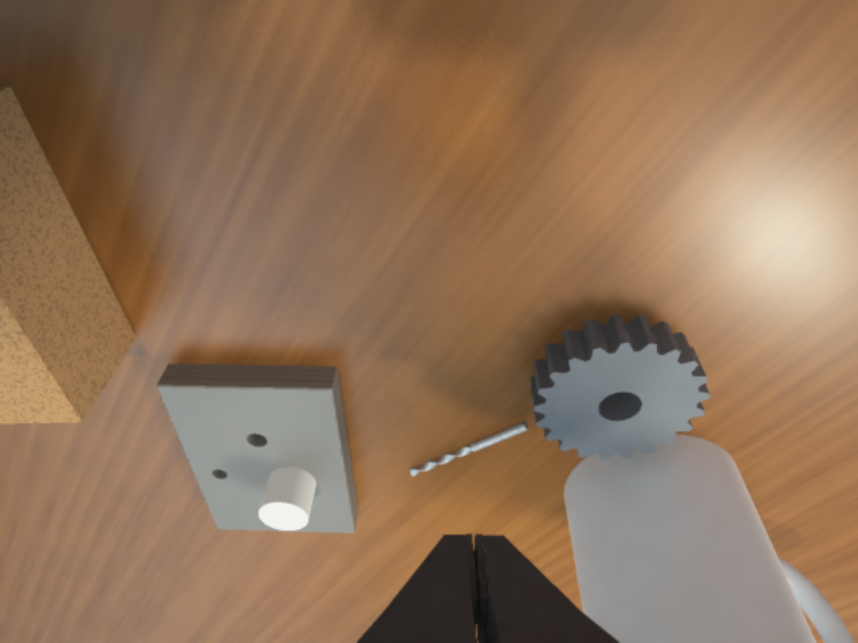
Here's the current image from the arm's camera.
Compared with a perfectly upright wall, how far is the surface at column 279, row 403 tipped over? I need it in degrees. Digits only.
90
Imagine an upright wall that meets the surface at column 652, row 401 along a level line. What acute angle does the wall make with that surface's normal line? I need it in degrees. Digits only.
0
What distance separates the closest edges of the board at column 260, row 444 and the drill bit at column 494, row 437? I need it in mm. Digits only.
25
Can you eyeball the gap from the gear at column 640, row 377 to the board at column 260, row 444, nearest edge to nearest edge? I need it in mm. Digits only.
70
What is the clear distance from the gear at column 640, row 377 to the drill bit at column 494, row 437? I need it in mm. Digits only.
8
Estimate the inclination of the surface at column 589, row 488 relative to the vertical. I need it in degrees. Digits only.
0
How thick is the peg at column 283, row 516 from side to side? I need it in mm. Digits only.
19
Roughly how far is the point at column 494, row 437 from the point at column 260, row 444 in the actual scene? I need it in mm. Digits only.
90
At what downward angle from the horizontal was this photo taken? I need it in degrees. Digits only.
51
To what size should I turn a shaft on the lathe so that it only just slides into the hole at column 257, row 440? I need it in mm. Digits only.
8
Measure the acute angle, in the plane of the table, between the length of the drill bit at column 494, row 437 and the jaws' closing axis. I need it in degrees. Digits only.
36
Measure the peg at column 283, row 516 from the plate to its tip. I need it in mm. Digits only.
16
